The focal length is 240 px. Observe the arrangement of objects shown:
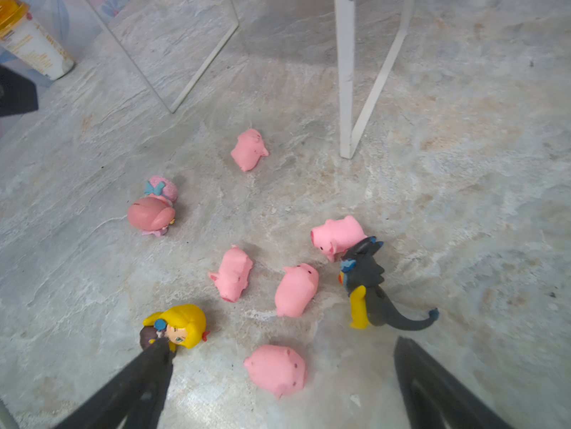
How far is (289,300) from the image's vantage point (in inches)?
7.99

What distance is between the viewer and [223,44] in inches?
16.26

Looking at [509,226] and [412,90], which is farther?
[412,90]

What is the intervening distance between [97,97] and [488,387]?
0.649m

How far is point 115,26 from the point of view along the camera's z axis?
0.548 m

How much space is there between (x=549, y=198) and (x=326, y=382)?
243 mm

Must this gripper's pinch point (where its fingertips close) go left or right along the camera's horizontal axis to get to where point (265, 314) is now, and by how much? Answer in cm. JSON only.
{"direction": "left", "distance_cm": 2.0}

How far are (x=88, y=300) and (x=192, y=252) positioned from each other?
13.5cm

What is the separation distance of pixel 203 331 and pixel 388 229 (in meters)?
0.192

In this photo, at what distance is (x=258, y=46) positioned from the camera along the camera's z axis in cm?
39.1

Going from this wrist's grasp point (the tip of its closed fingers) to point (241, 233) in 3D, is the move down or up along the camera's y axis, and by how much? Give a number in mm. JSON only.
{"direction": "up", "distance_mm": 31}

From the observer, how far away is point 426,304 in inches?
7.86

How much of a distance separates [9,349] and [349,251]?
1.293 ft

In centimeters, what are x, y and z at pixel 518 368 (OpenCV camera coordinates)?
(16.8, 10.3, 17.2)

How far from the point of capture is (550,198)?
0.686ft

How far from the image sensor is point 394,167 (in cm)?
25.4

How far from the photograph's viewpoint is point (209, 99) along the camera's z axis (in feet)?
1.205

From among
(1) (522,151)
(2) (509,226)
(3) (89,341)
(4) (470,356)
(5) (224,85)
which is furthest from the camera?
(5) (224,85)

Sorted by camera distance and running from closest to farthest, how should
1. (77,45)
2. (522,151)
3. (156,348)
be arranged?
(156,348) < (522,151) < (77,45)

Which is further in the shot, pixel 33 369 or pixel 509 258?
pixel 33 369

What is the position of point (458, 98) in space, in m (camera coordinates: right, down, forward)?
(0.194, -0.122, 0.269)

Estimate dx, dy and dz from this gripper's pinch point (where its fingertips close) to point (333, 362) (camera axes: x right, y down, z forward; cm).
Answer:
(3.9, 6.4, 10.4)

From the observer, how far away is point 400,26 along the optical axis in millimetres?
330

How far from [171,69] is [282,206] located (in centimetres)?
34.1

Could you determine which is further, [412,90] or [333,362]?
[412,90]

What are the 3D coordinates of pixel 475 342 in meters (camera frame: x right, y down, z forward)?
(0.146, 0.091, 0.183)

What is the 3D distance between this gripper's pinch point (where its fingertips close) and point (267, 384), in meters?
0.114
